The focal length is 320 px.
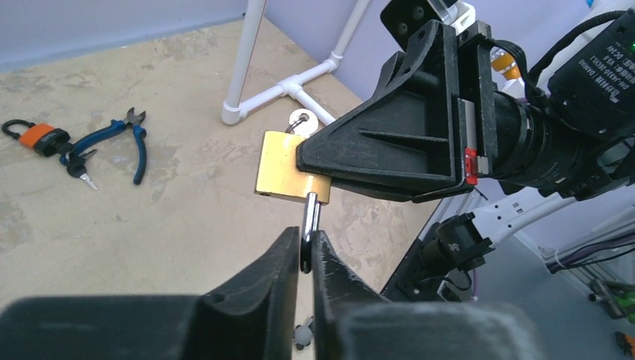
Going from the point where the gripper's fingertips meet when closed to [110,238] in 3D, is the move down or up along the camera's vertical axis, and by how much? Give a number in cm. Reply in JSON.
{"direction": "down", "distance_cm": 5.4}

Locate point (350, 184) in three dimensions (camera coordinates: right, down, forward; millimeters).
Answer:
(15, 1, 172)

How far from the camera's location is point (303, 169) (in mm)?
150

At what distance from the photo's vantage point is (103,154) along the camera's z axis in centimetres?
50.9

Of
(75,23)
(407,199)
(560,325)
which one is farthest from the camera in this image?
(560,325)

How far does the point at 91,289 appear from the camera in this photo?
0.41 meters

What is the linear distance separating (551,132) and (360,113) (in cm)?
13.5

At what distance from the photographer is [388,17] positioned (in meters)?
0.24

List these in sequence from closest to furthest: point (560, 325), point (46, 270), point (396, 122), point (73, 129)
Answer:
point (396, 122) < point (46, 270) < point (73, 129) < point (560, 325)

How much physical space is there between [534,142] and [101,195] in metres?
0.54

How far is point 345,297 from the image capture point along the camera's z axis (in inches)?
2.93

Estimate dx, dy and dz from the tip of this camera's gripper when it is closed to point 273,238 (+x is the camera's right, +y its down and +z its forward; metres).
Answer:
(-0.075, 0.069, 0.395)

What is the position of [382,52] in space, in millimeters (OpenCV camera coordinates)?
(149, -326, 801)

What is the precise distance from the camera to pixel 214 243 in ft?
1.64

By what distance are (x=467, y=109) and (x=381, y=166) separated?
58 millimetres

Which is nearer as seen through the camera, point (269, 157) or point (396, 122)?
point (269, 157)

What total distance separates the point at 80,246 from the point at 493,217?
0.60 m

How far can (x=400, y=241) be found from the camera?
25.36 inches

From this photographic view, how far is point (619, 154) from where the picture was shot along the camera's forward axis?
23.4 centimetres

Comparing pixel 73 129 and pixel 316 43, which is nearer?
pixel 73 129

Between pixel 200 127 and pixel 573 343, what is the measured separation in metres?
0.87

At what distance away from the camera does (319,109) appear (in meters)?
0.73

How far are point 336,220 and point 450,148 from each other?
45.8 centimetres

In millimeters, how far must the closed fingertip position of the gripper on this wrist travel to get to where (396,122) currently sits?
79

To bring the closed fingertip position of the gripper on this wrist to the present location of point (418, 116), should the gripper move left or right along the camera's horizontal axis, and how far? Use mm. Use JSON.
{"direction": "right", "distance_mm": 62}

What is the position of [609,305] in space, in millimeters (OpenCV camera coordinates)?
(666, 285, 740)
